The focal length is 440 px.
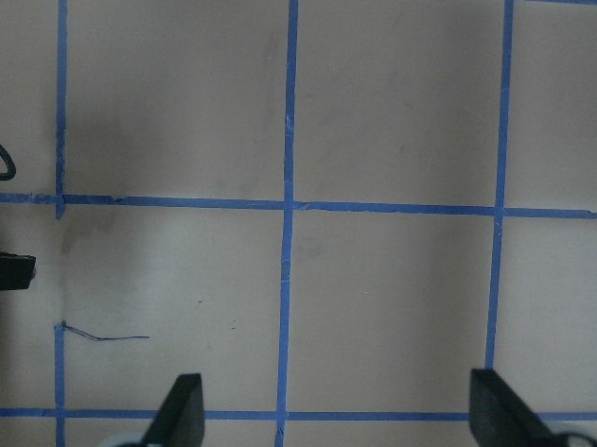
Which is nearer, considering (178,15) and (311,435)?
(178,15)

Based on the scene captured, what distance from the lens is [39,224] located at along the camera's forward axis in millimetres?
477

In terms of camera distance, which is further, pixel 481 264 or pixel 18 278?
pixel 481 264

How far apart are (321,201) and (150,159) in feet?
0.627

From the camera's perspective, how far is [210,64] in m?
0.474

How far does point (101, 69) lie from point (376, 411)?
1.596ft

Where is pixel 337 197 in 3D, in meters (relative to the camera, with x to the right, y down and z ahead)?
(0.043, -0.030, 0.490)

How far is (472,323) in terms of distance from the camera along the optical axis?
0.505m

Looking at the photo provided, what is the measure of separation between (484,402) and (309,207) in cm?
36.6

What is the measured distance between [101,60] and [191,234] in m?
0.209

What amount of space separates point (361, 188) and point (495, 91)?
7.27 inches

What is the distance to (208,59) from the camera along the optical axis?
474mm

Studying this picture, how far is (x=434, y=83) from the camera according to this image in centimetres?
48.6

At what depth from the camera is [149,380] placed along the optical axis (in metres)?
0.493

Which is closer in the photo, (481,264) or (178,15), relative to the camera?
(178,15)

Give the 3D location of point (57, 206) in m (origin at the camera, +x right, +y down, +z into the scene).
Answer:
(-0.261, -0.018, 0.477)

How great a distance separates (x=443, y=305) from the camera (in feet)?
1.649

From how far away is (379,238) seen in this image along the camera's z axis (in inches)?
19.47

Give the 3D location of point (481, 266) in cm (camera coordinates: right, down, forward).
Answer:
(20.9, 4.9, 50.2)

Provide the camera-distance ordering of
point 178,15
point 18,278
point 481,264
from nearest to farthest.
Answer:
point 18,278
point 178,15
point 481,264

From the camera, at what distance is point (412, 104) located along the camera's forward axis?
1.596 feet

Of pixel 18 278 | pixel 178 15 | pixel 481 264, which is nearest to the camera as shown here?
pixel 18 278

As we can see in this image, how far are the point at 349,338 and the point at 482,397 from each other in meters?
0.374
